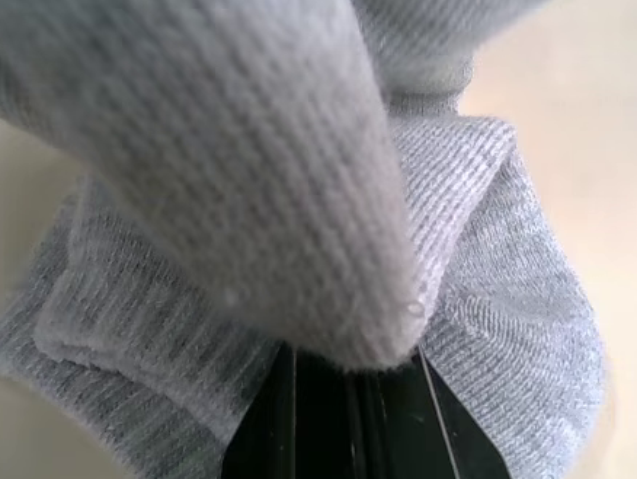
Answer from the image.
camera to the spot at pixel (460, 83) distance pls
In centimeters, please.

Roughly 10.2 centimeters from the viewpoint.

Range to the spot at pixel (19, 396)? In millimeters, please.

Its depth is about 100 millimeters.

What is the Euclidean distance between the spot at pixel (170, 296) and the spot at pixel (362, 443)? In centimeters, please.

roughly 4.2 centimeters

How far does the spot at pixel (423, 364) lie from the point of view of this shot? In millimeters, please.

The depth is 73 millimeters.

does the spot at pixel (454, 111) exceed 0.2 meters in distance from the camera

Nope

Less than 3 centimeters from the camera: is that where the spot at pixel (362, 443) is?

Nope

